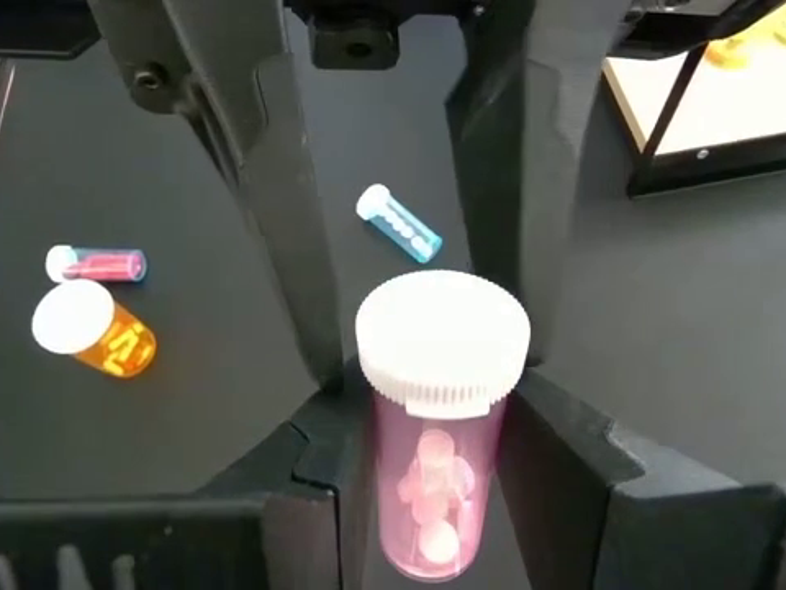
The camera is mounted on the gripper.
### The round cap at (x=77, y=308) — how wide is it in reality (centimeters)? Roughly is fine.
5 cm

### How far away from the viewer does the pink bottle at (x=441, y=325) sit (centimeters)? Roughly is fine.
8 cm

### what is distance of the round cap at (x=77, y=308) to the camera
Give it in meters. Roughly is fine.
0.31 m

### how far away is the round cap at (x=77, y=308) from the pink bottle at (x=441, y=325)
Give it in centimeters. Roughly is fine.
30 cm

